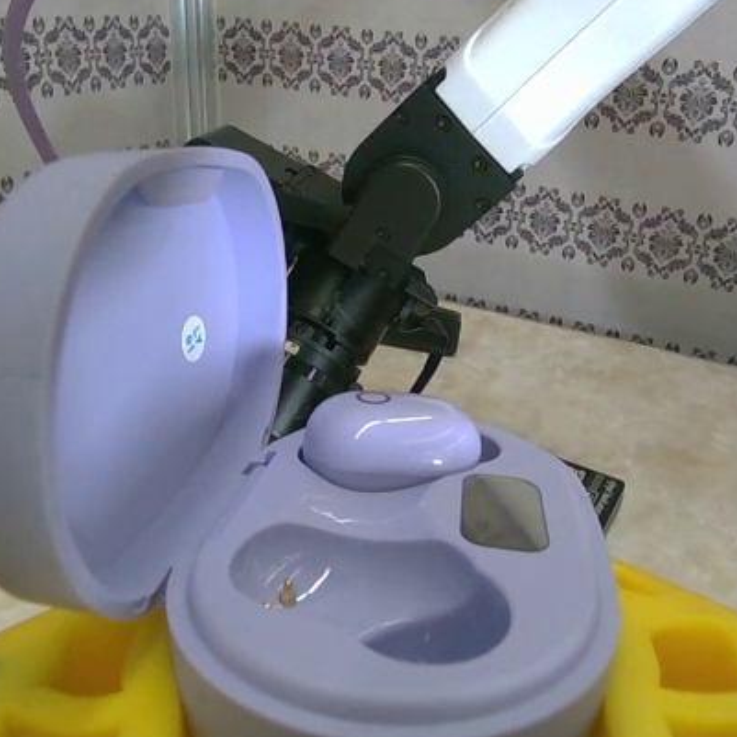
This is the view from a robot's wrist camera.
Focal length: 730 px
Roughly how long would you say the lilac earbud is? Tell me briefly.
It measures roughly 2.0 centimetres.
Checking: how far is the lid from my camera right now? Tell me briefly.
That's 7.0 centimetres.
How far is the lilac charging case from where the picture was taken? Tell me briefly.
6.4 centimetres.
